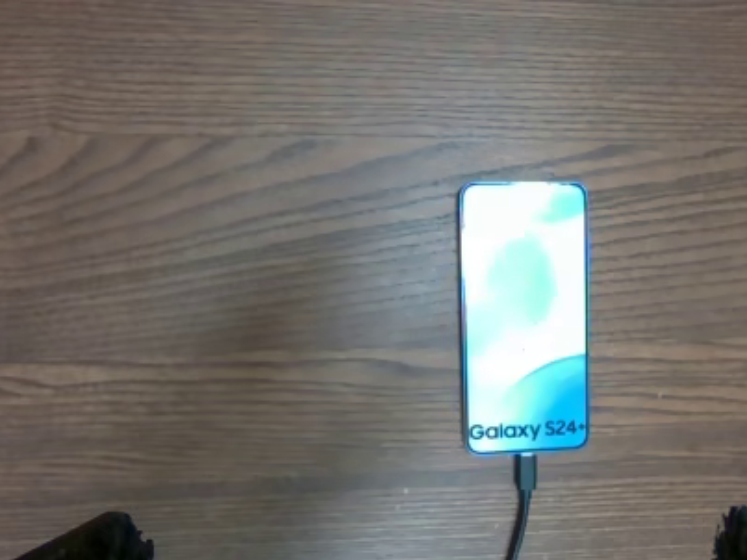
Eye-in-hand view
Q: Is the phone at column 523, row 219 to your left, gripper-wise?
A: no
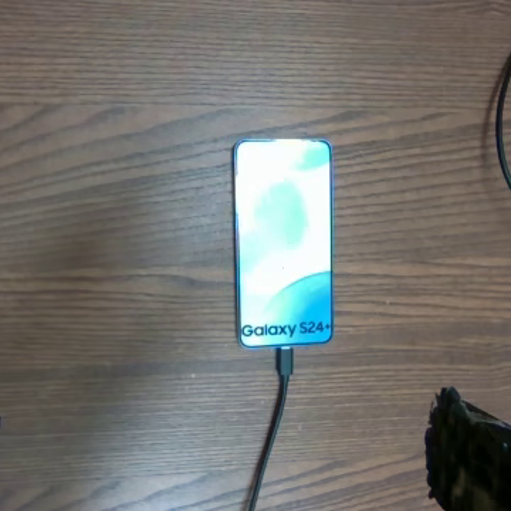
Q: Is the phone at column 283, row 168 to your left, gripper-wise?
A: no
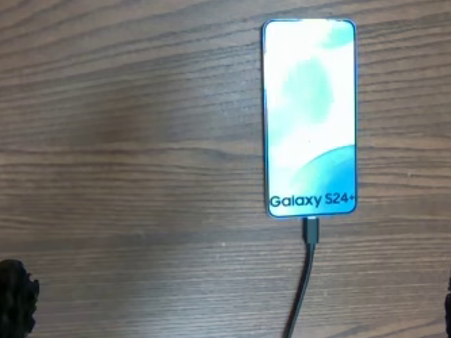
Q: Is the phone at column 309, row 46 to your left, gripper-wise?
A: no
